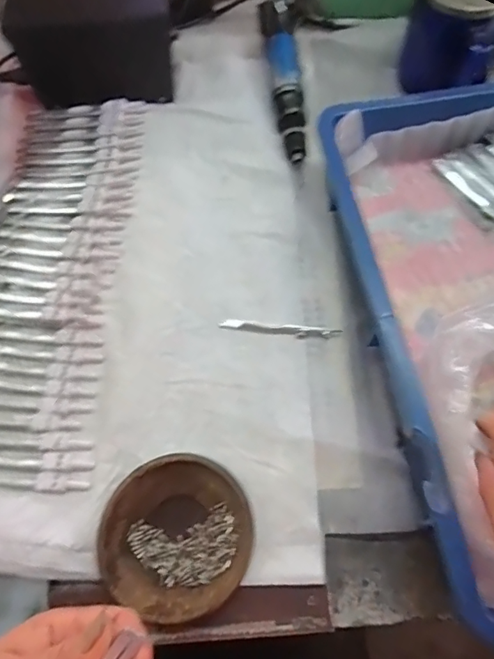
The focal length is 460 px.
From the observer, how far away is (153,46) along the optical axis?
0.469 m

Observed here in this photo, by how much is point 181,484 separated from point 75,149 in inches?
14.18

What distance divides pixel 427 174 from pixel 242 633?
45.3 centimetres

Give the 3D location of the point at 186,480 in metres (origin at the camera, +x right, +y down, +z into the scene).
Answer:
(-0.047, 0.119, 0.364)

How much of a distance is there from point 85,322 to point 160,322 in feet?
0.217

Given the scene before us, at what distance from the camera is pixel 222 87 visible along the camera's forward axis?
53.0 centimetres

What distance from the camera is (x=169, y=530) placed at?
354 millimetres

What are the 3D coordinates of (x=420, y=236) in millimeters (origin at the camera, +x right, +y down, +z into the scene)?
(171, -92, 452)

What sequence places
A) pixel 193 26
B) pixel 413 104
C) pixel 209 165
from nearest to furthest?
pixel 413 104 < pixel 209 165 < pixel 193 26

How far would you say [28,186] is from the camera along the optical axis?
1.558 feet

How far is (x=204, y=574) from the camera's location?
1.119ft

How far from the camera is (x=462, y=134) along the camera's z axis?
1.525 ft

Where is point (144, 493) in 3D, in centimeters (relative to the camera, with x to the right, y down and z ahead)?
(-8.0, 12.8, 36.0)

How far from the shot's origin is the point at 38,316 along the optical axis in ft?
1.383

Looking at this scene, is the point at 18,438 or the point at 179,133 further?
the point at 179,133

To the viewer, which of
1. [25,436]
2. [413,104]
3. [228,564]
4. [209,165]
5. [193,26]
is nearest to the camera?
[228,564]

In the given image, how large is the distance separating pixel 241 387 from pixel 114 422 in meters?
0.109

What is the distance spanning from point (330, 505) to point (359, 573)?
5.1 cm

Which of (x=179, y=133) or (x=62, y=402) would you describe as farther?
(x=179, y=133)

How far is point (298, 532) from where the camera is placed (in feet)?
1.160

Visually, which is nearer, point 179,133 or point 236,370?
point 236,370

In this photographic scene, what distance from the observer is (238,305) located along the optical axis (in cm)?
43.6

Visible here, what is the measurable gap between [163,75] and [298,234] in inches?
9.20
